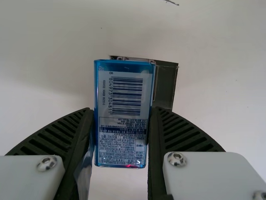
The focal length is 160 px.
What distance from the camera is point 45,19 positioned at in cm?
14.3

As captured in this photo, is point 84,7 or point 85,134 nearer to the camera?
point 85,134

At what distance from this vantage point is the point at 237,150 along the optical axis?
0.19 metres

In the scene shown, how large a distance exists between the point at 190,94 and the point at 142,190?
0.12 m

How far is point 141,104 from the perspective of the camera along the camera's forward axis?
0.365 ft

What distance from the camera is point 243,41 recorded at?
6.55 inches

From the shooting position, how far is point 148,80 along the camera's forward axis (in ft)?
0.35

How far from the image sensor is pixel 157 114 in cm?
11.3

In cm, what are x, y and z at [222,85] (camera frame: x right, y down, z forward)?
(9.7, -1.2, 17.4)

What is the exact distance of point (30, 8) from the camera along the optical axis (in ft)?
0.46

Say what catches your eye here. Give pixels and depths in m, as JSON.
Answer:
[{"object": "scanner", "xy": [165, 85], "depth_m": 0.167}, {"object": "blue box", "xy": [124, 115], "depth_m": 0.113}]

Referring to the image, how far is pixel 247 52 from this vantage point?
169mm

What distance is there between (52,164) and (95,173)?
0.424 ft

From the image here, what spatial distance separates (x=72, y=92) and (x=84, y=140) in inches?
3.31

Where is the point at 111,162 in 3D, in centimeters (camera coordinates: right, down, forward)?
(-1.6, 4.8, 12.0)

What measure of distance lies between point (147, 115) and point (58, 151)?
0.06 m

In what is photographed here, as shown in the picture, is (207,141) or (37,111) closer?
(207,141)

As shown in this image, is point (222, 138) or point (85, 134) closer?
point (85, 134)
